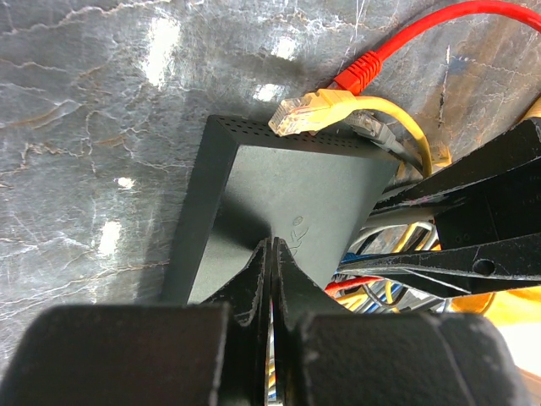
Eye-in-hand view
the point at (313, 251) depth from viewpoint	18 cm
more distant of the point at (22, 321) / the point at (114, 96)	the point at (22, 321)
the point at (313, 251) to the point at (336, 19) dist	11 cm
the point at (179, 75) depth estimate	11 cm
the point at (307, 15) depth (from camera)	12 cm
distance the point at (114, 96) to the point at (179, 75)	2 cm
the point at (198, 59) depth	11 cm
